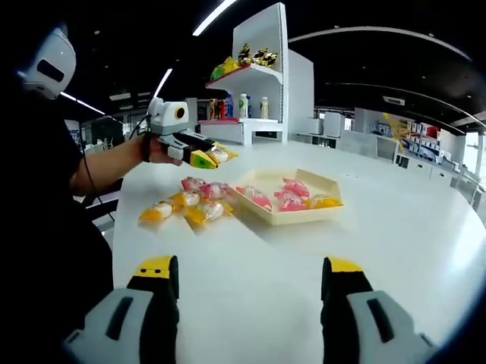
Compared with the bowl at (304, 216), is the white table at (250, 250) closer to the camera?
Yes
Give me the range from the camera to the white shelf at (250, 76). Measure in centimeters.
95.5 centimeters
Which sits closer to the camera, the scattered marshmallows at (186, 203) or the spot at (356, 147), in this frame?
The scattered marshmallows at (186, 203)
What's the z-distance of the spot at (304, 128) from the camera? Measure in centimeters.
262.8 centimeters
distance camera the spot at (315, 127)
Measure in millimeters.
2405 millimeters
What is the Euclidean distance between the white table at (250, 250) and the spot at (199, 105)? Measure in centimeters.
685.6 centimeters
